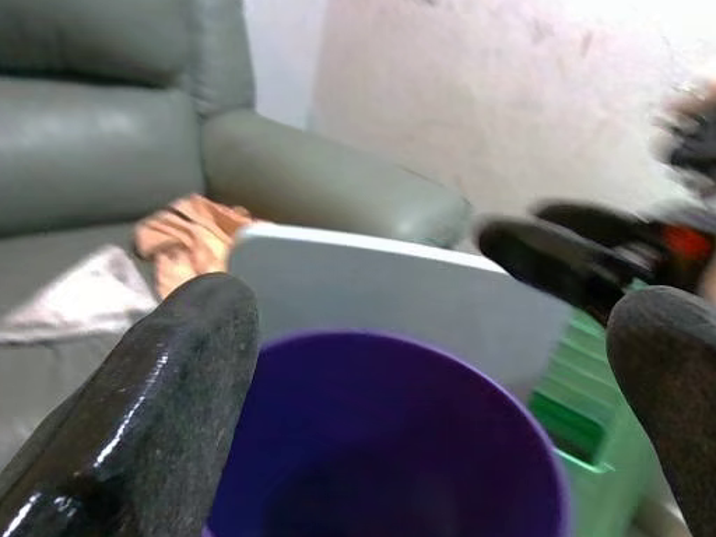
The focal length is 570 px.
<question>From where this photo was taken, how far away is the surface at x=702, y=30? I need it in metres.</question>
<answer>~0.905m.</answer>
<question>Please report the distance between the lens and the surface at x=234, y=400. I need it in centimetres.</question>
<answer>~9.3cm.</answer>
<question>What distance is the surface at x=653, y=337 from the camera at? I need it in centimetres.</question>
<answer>~8.5cm.</answer>
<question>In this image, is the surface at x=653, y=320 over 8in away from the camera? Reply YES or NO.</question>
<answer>NO.</answer>
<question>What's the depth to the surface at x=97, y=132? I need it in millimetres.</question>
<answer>~959mm.</answer>
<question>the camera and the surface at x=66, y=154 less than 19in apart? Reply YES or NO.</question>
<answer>NO.</answer>
